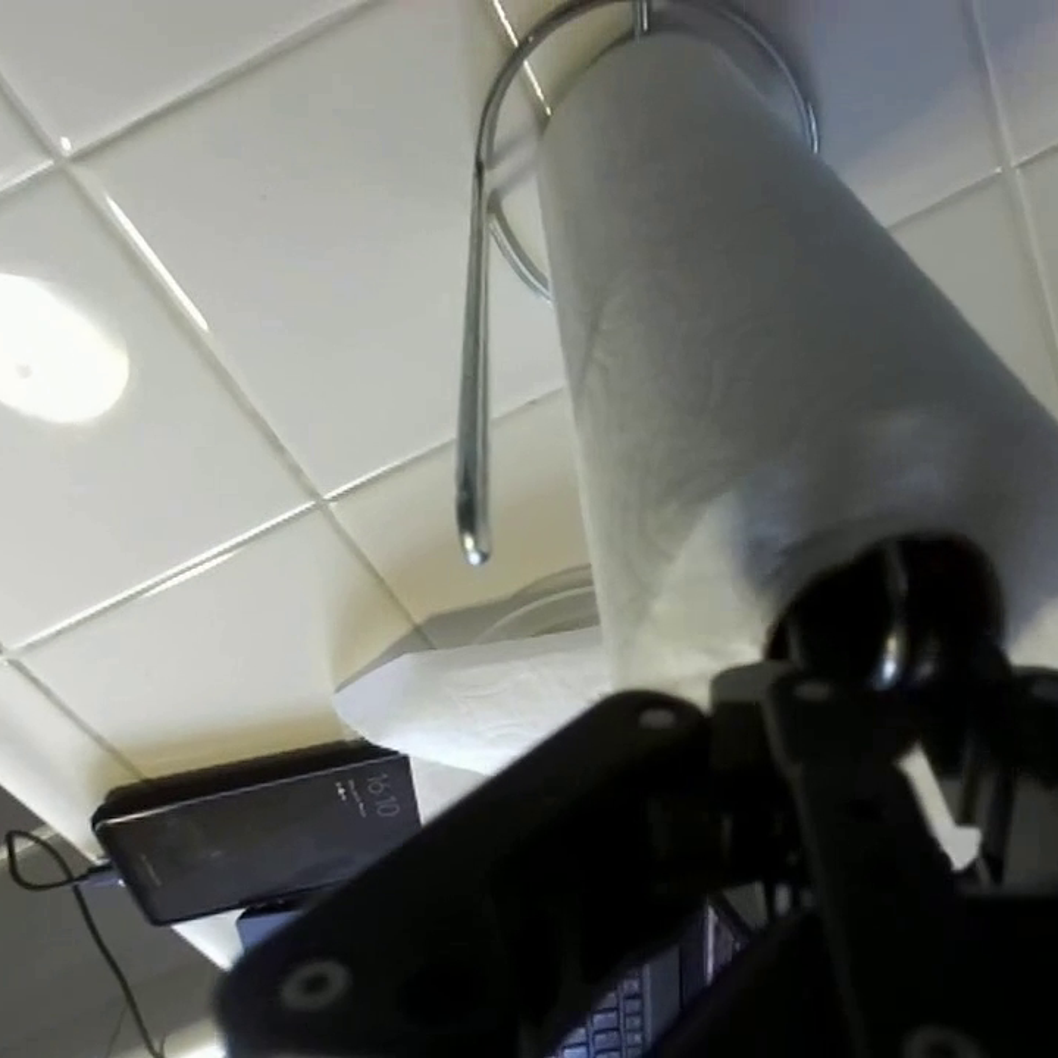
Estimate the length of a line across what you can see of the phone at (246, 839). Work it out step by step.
Actual size ≈ 14.6 cm
Endpoints: (111, 866), (417, 805)
Size in pixels = √((417 - 111)² + (866 - 805)²) = 312 px
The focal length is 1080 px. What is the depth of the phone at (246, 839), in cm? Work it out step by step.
Depth = focal length · actual size / size in pixels = 1080 · 14.6 / 312 = 50.5 cm
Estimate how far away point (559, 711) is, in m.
0.470
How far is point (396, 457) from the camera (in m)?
0.443
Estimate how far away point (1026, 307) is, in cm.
45.0
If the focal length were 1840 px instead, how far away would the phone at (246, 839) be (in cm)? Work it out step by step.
Depth = focal length · actual size / size in pixels = 1840 · 14.6 / 312 = 86.1 cm
